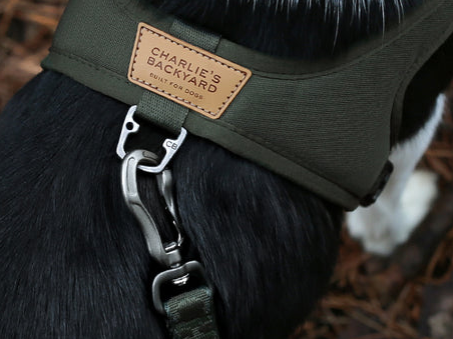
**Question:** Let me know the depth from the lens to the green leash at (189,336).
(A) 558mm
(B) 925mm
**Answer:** A

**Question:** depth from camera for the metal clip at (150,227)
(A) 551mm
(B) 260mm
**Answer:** A

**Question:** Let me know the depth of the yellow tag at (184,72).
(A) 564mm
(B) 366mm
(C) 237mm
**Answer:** A

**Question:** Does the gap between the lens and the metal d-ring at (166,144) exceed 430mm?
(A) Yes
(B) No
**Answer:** A

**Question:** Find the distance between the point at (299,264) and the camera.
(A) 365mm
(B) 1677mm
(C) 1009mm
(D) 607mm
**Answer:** D

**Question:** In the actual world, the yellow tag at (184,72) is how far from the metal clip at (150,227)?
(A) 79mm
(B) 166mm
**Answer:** A

